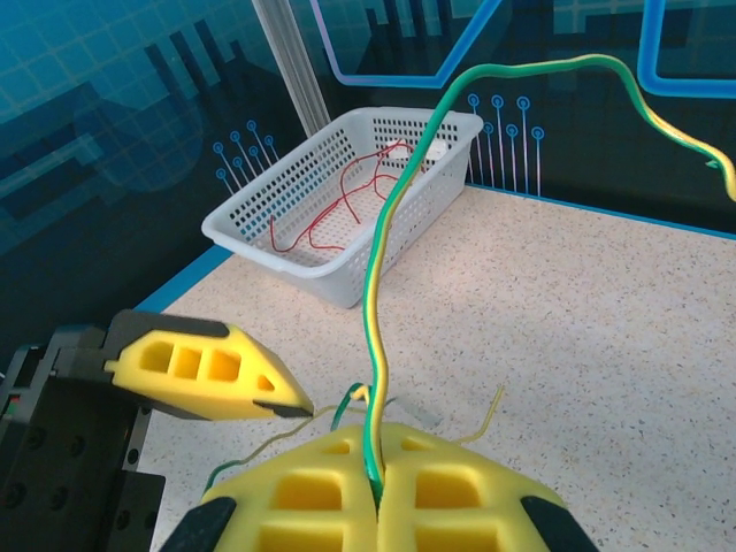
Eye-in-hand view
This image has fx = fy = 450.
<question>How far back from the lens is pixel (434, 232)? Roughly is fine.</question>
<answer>25 inches</answer>
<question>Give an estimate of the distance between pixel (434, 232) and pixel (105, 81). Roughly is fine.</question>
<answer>19 inches</answer>
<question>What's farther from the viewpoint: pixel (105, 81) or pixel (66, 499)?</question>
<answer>pixel (105, 81)</answer>
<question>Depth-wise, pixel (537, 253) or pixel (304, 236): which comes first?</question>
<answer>pixel (537, 253)</answer>
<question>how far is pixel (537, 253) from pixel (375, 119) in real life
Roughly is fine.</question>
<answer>14 inches</answer>
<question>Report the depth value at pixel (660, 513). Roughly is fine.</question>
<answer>13 inches</answer>
